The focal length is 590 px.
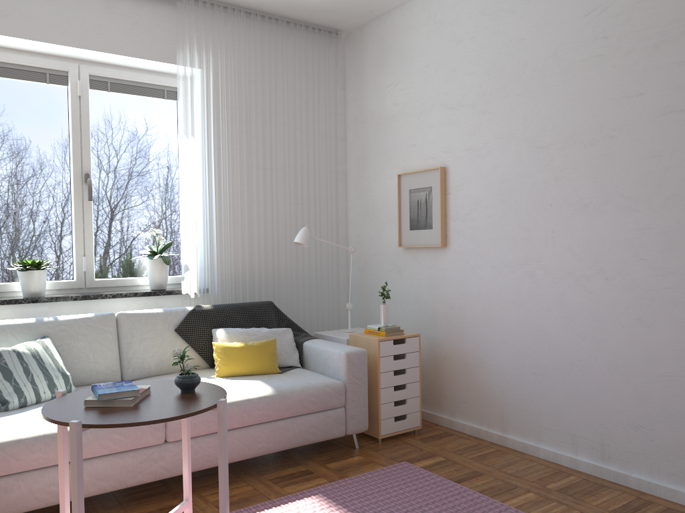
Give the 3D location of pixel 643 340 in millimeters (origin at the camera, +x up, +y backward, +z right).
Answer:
(-354, -2850, 1445)

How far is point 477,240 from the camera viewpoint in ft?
12.1

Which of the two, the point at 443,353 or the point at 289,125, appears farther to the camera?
the point at 289,125

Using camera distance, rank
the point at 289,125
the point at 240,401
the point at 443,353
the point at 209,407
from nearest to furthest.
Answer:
the point at 209,407, the point at 240,401, the point at 443,353, the point at 289,125

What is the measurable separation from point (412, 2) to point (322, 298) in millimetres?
2227

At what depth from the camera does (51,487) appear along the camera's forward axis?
2.53 metres

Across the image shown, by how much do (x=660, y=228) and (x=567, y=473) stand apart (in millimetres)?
1339

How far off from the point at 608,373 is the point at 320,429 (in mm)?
1549

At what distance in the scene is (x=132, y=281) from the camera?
4043 millimetres

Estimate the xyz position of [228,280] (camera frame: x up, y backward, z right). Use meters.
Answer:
(-0.09, -4.12, -0.79)

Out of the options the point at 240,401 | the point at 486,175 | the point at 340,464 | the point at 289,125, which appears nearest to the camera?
the point at 240,401

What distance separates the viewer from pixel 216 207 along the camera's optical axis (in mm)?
4091

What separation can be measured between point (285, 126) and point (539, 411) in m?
2.61

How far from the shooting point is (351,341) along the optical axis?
3.82 m

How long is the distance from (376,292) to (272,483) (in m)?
1.86

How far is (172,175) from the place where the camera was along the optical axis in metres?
4.23

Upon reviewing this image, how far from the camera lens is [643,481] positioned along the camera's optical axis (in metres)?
2.85

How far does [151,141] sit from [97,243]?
805mm

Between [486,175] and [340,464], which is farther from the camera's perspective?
[486,175]

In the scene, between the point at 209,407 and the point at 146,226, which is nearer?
the point at 209,407

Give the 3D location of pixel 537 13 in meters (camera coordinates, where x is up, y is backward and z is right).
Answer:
(1.40, -3.28, 1.08)

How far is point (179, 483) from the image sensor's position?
305 cm

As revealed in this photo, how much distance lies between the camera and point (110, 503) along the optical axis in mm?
2817
